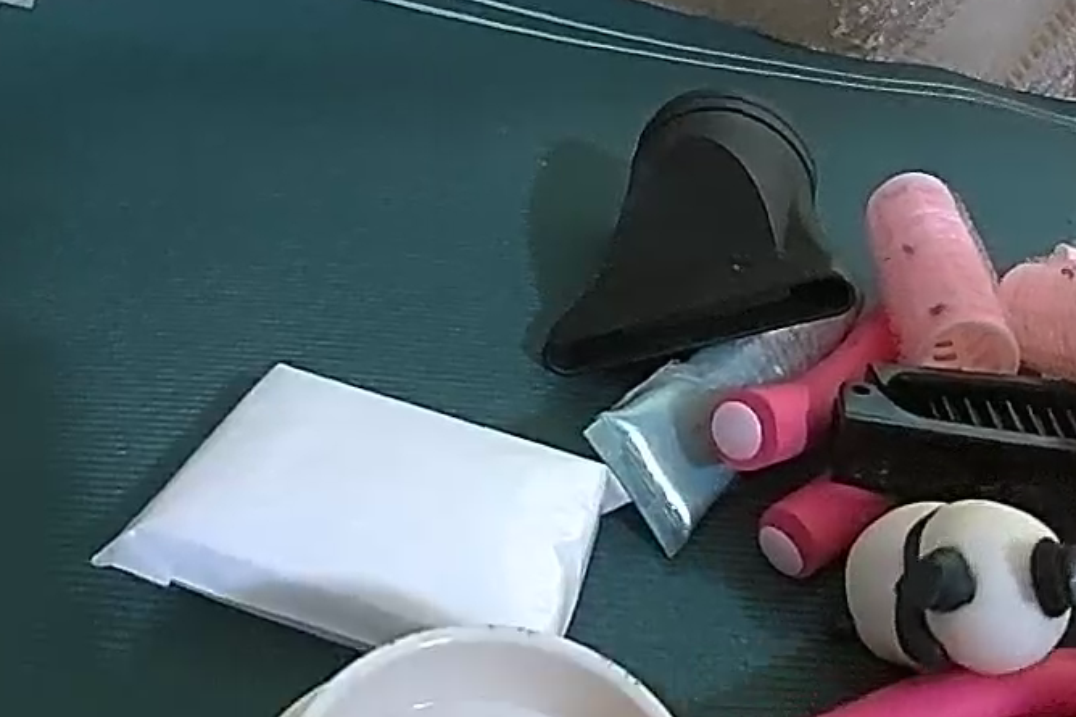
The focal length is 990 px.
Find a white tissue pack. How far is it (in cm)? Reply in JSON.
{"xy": [339, 509], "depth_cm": 16.8}
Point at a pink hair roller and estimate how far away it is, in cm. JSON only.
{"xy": [938, 284], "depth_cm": 20.1}
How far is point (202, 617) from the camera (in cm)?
17.0
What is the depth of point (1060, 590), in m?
0.132
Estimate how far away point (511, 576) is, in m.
0.162
